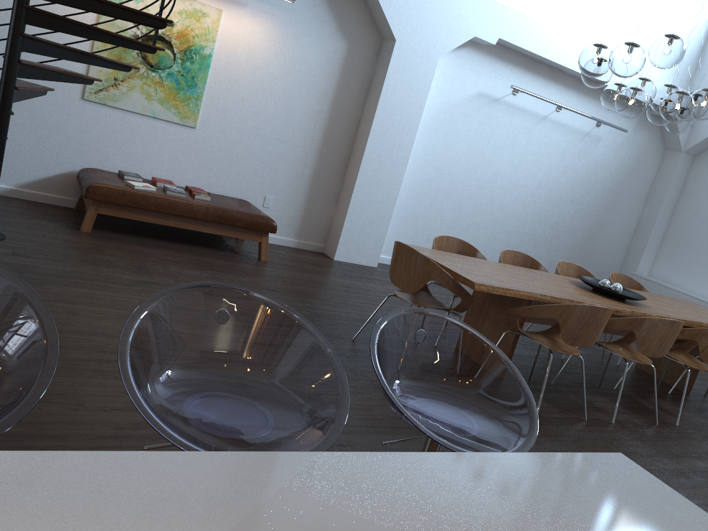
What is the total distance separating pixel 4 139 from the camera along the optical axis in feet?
15.0

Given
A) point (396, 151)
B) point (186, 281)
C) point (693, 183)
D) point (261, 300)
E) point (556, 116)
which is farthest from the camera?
point (693, 183)

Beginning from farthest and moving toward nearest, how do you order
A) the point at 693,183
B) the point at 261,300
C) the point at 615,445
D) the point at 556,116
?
1. the point at 693,183
2. the point at 556,116
3. the point at 615,445
4. the point at 261,300

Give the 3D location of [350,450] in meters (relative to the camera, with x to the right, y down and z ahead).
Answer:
(-0.02, 0.90, 3.09)

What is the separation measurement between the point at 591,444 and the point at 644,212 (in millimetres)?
6881

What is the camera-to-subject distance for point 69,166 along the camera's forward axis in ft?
20.3

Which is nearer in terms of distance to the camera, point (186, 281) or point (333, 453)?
point (333, 453)

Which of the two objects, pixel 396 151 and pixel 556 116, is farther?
pixel 556 116

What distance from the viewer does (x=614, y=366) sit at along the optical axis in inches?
247

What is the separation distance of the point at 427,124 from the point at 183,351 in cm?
670

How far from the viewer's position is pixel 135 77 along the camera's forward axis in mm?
6193

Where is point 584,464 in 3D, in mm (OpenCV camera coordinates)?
(553, 478, 1527)

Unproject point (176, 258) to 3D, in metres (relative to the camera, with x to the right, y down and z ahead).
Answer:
(-1.55, -0.06, 5.58)

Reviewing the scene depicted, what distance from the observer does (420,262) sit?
432 cm

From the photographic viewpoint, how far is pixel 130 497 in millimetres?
939

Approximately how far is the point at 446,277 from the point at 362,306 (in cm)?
161

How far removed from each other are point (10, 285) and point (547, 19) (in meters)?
8.14

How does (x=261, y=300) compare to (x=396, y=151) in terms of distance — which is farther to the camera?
(x=396, y=151)

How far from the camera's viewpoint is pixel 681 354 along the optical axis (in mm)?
5406

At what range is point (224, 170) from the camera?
6866 mm

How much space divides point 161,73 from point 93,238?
1891mm

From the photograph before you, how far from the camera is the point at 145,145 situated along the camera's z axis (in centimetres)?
644

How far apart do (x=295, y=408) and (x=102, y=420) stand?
5.17 feet
